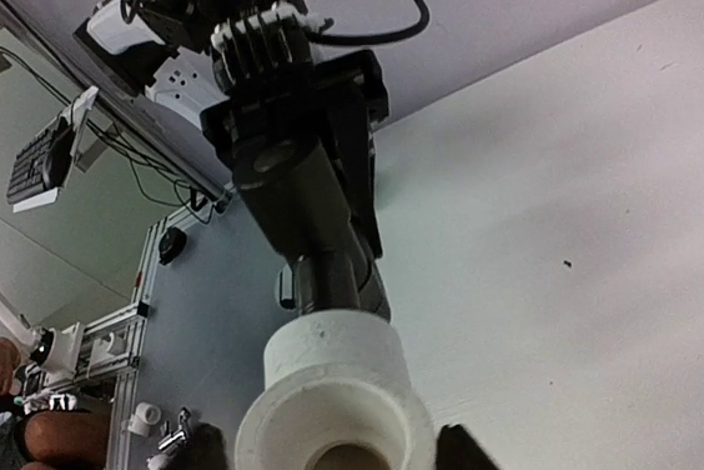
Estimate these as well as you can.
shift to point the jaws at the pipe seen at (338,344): 0.003 metres to the left, then 0.022 metres up
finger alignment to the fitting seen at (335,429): 0.004 metres to the left, then 0.007 metres up
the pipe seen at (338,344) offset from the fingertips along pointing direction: 0.012 metres
